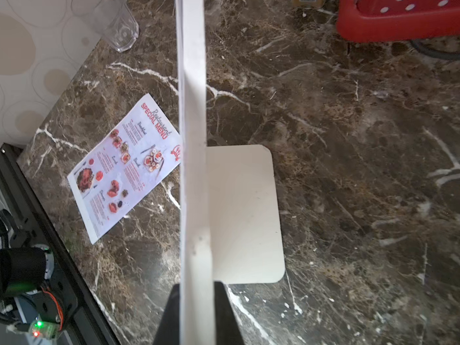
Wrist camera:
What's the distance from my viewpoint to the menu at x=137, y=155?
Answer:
35.5 cm
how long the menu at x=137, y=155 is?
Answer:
20.9 cm
